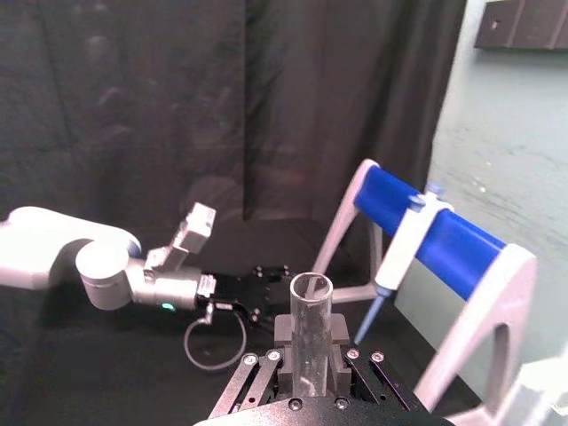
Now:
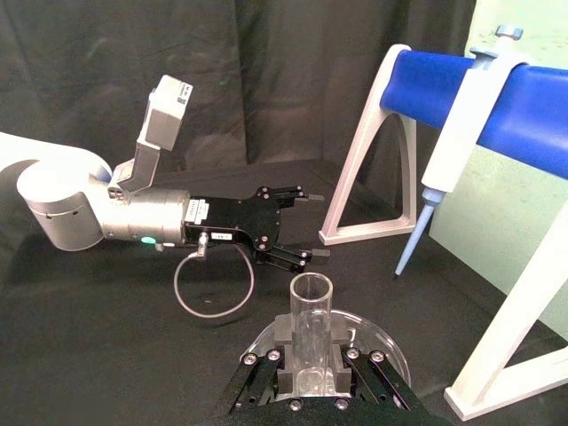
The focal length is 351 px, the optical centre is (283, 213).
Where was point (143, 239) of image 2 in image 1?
[163, 304]
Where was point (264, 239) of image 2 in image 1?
[257, 311]
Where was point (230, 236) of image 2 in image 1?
[230, 307]
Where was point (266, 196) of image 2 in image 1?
[260, 274]
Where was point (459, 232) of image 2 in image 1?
[425, 289]
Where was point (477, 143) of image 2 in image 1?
[416, 257]
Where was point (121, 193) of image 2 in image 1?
[152, 273]
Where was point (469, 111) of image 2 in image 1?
[408, 238]
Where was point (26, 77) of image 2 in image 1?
[65, 142]
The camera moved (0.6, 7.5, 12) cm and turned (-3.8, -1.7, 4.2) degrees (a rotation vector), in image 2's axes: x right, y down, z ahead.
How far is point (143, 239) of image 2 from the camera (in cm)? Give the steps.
In image 1: (163, 304)
Lens distortion: small
Corrected for the turn = (163, 304) rotated by (3.8, 1.7, -4.2) degrees = (182, 287)
Shift in y = 287 - 239 = 48 px
Pixels from centre = 287 - 213 = 74 px
Depth = (focal length * move down - pixels from centre * move ahead) / shift = (351 * 7.5 - 74 * 12) / 48 = (2632.5 - 888) / 48 = 1744.5 / 48 = 36.3 cm
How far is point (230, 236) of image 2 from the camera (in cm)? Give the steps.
In image 1: (230, 307)
Lens distortion: small
Corrected for the turn = (230, 307) rotated by (3.8, 1.7, -4.2) degrees = (247, 285)
Shift in y = 285 - 236 = 49 px
Pixels from centre = 285 - 213 = 72 px
Depth = (focal length * move down - pixels from centre * move ahead) / shift = (351 * 7.5 - 72 * 12) / 49 = (2632.5 - 864) / 49 = 1768.5 / 49 = 36.1 cm
